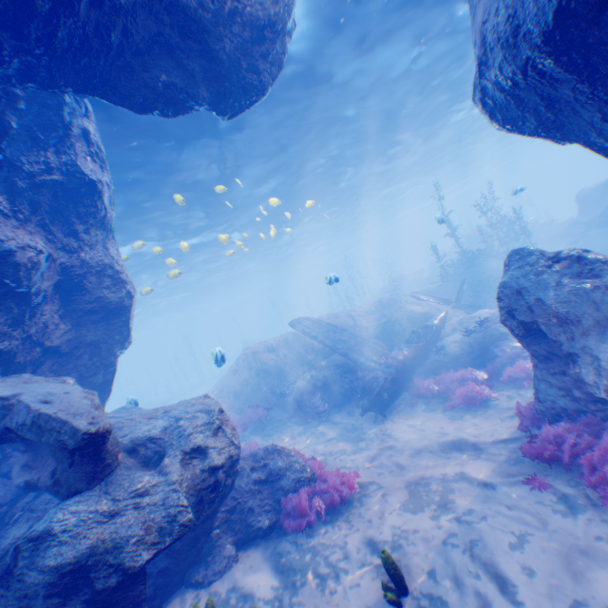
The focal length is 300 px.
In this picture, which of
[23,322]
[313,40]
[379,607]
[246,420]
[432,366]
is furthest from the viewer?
[246,420]

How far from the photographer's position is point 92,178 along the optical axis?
7.87 metres

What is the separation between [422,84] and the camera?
16.5 m

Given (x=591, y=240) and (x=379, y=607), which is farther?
(x=591, y=240)

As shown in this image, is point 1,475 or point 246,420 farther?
point 246,420

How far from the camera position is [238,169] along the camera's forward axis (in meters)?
16.8

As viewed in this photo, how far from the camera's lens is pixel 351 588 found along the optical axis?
488 centimetres

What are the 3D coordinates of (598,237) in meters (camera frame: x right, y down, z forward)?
(19.99, -4.55, 20.67)

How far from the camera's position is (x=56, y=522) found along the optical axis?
4.34m

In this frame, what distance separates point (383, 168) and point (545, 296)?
81.4 feet

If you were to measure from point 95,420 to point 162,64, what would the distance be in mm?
6818

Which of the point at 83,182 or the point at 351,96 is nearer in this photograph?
the point at 83,182

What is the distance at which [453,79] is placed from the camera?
1748cm

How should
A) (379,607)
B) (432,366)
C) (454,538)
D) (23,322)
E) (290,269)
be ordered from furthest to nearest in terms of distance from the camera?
(290,269) → (432,366) → (23,322) → (454,538) → (379,607)

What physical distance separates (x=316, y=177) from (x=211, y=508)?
21.5 meters

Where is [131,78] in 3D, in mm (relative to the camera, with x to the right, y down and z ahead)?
(-3405, -4456, 6004)

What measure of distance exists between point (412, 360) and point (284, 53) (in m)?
11.5

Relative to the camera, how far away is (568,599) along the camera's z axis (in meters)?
3.55

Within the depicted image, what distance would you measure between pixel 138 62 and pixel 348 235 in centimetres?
4946

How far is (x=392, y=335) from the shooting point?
16.1 meters

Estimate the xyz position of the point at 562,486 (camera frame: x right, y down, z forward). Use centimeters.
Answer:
(419, 296, 492)

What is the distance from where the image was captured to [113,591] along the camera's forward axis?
165 inches

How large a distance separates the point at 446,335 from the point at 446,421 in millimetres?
5421
